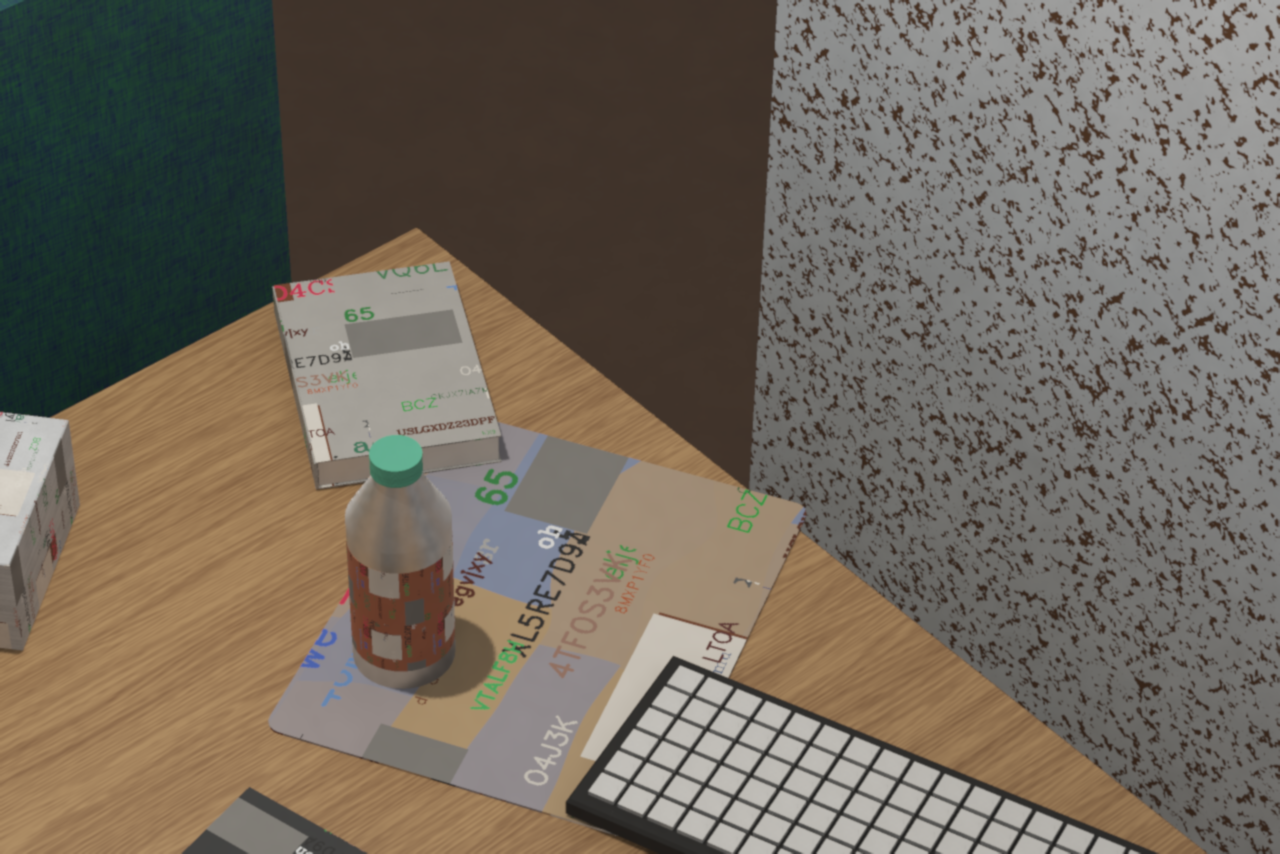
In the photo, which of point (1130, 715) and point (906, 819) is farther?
point (1130, 715)

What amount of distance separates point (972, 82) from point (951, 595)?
18.99 inches

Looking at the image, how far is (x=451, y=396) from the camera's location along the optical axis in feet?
6.924

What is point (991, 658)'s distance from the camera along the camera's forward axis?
2.602m

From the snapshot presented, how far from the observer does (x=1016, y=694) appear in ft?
8.522

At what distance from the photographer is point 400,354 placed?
2.139m

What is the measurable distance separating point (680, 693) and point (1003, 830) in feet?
0.678

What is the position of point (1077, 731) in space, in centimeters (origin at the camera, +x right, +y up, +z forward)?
(33.7, -23.4, 255.5)

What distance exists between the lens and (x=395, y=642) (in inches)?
76.01

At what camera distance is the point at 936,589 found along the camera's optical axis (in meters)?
2.619

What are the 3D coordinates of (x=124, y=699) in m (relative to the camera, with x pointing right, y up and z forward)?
(-0.303, -0.160, 1.950)

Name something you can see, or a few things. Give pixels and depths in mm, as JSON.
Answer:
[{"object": "book", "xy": [384, 370], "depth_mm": 2127}]

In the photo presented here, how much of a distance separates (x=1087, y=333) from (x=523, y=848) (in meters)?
0.662

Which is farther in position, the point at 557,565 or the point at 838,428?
the point at 838,428

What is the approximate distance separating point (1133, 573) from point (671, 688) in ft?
1.895

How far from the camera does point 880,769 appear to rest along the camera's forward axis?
1.896 metres

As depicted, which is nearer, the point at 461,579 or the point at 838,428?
the point at 461,579

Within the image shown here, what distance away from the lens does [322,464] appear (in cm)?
206.9
